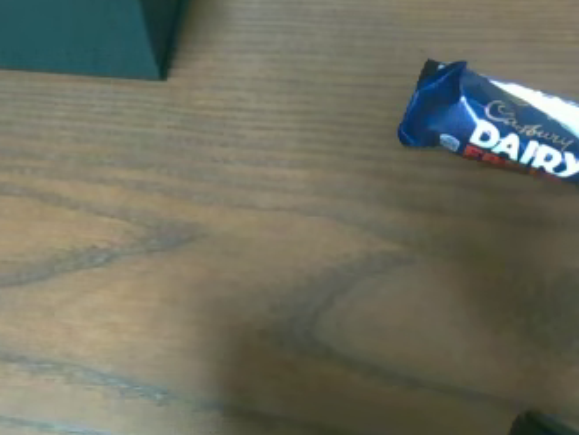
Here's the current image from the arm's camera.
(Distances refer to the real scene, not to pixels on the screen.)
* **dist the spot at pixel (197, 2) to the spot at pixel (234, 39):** 30 mm
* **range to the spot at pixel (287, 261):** 220 mm
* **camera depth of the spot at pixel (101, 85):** 253 mm
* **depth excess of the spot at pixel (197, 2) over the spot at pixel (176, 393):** 79 mm
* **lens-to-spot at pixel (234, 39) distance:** 266 mm
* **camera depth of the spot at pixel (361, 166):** 238 mm
